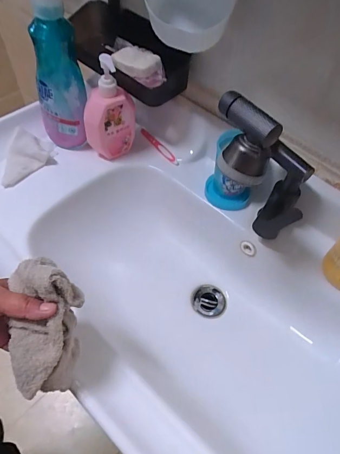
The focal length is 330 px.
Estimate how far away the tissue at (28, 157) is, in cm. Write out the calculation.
Edges: (18, 127), (17, 183)
True size: about 10.8 cm
Size in pixels = sqrt((18 - 17)^2 + (183 - 127)^2) = 56 px
Depth = focal length * true size / size in pixels = 330 * 10.8 / 56 = 63.6 cm
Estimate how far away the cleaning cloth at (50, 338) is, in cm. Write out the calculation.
Edges: (30, 258), (30, 400)
True size: about 15.1 cm
Size in pixels = 400 - 258 = 142 px
Depth = focal length * true size / size in pixels = 330 * 15.1 / 142 = 35.1 cm
